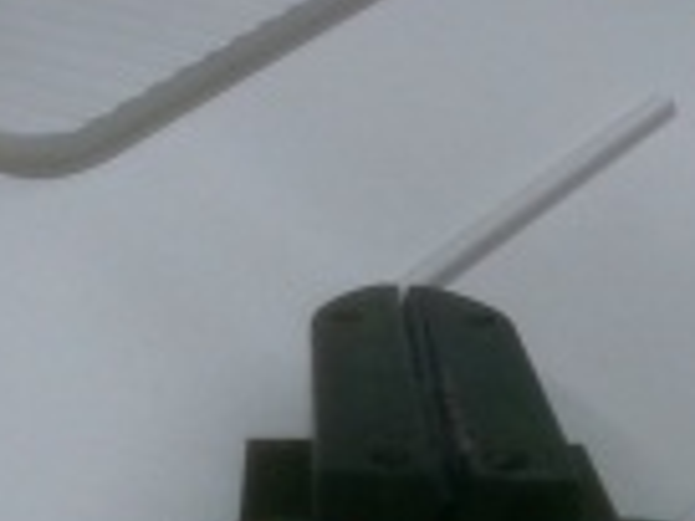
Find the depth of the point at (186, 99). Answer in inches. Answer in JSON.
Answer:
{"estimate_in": 5.4}
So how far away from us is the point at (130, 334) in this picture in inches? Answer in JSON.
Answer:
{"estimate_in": 4.6}
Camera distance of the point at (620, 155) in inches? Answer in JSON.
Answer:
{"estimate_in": 5.5}
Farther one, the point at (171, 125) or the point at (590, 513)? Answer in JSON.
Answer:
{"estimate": "point at (171, 125)"}
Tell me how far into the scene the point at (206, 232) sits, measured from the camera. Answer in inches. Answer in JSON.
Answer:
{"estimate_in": 5.0}
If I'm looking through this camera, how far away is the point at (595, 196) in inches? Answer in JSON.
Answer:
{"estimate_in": 5.3}
